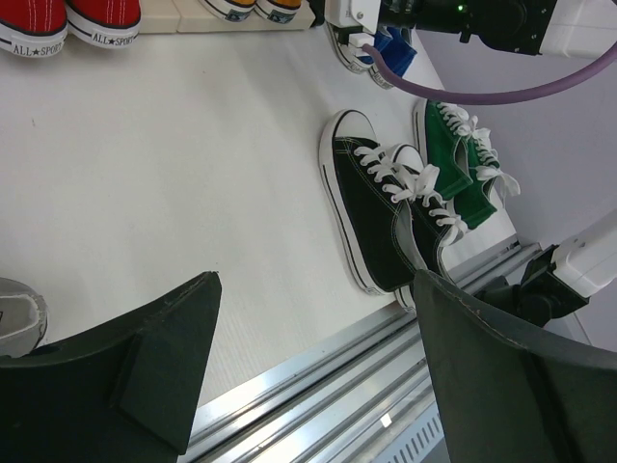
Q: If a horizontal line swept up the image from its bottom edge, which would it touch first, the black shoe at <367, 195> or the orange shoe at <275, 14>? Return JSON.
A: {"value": "the black shoe"}
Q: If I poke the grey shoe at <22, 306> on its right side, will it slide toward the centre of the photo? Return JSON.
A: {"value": "no"}
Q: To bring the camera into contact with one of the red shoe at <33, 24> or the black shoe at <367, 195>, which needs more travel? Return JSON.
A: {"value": "the black shoe"}
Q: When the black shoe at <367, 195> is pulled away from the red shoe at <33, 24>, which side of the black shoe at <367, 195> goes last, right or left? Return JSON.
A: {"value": "left"}
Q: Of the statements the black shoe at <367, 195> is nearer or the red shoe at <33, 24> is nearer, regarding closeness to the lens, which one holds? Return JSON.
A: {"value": "the red shoe is nearer"}
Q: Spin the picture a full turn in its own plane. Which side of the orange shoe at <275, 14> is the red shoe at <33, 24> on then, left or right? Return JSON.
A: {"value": "left"}
